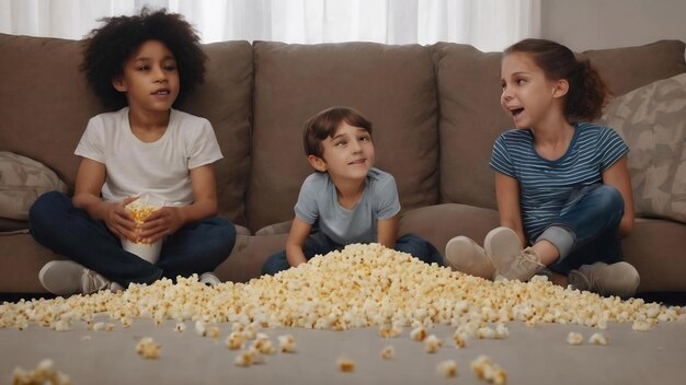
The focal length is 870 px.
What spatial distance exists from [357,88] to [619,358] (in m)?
1.83

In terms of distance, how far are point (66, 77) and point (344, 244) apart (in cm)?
116

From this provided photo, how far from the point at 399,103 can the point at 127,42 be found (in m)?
0.94

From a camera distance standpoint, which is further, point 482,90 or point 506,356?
point 482,90

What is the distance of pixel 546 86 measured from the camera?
259cm

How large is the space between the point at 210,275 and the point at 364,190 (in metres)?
0.52

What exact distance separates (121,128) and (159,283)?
31.6 inches

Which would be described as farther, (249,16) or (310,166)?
(249,16)

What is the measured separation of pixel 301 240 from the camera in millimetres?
2568

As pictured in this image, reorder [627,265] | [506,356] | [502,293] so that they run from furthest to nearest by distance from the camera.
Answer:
[627,265], [502,293], [506,356]

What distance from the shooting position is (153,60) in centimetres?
276

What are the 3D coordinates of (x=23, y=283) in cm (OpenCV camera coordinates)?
(-92, 26, 248)

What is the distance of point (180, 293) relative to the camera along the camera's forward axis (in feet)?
6.44

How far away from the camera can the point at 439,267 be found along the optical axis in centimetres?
228

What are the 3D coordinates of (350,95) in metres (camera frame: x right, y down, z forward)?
(0.02, -0.34, 3.03)

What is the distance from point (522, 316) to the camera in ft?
5.77

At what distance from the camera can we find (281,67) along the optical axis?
3.10 m

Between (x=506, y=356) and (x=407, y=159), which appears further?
(x=407, y=159)

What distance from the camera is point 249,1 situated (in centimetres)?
376

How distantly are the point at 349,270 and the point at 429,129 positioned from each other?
1156 millimetres

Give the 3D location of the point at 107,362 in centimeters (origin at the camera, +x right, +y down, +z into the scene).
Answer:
(-35, 25, 127)

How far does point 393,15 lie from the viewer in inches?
150

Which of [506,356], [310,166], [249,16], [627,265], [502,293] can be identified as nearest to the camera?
[506,356]
